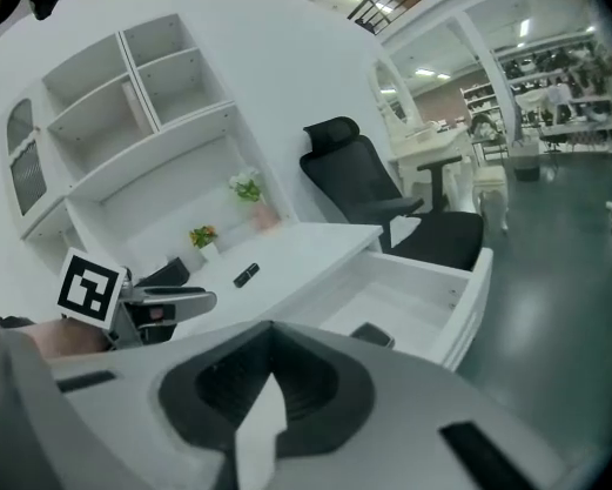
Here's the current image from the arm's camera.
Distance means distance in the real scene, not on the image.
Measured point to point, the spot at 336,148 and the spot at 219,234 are seventy-six centimetres apart.
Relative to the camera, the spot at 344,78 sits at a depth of ninety-nine centimetres.
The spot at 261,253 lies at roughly fifty-three centimetres from the camera.
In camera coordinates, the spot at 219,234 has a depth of seventy-four centimetres.
